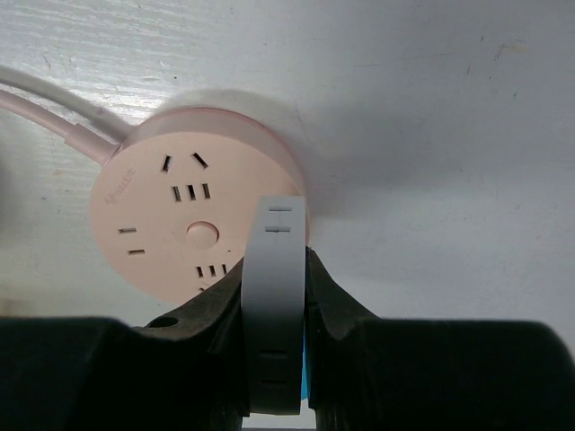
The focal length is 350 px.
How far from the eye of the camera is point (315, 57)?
149 millimetres

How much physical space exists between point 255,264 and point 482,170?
0.480 ft

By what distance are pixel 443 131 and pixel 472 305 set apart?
0.14 meters

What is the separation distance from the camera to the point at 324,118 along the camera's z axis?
16.4cm

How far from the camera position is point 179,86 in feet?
0.50

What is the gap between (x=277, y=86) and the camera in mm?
154

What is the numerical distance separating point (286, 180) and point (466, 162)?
0.10 m

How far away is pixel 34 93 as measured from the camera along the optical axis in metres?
0.15

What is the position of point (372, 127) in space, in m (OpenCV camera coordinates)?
(0.037, -0.041, 0.168)

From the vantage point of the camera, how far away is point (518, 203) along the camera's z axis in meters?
0.20

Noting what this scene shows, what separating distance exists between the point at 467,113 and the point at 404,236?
0.247 feet

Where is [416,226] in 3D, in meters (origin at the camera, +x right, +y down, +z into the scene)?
(0.070, 0.007, 0.204)

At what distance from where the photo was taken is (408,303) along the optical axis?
0.789 feet

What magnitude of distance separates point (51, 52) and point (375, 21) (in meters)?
0.13

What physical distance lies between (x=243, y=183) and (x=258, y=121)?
0.03m

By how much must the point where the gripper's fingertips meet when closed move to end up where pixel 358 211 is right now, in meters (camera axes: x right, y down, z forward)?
(0.040, -0.020, 0.045)

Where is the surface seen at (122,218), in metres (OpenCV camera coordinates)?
(-0.075, 0.002, 0.153)

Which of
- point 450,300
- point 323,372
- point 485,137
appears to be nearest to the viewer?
point 323,372

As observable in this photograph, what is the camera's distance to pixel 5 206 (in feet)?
0.58

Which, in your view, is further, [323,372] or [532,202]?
[532,202]

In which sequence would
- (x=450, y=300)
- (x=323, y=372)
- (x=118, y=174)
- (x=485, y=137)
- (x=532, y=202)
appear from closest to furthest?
(x=323, y=372)
(x=118, y=174)
(x=485, y=137)
(x=532, y=202)
(x=450, y=300)

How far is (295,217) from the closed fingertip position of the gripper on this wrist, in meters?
0.04

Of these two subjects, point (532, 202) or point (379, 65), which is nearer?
point (379, 65)

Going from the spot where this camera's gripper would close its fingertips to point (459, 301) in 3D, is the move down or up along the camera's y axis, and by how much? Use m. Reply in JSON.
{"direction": "down", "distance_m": 0.042}

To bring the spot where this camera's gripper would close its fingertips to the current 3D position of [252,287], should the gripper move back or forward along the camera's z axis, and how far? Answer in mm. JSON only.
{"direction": "back", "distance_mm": 59}

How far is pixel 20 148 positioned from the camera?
0.530ft

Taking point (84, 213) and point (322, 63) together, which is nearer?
point (322, 63)
